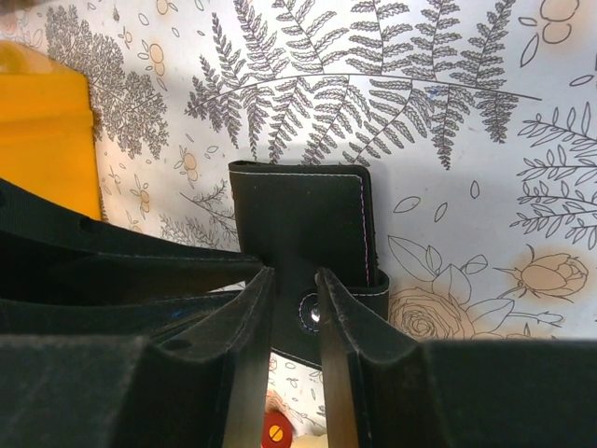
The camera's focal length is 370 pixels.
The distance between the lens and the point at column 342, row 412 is 6.6 centimetres.
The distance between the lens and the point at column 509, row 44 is 11.0 centimetres.
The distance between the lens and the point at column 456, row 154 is 13.0 centimetres.
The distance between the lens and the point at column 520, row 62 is 11.0 centimetres.
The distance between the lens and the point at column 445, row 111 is 12.7 centimetres.
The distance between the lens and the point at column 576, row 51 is 10.3 centimetres.
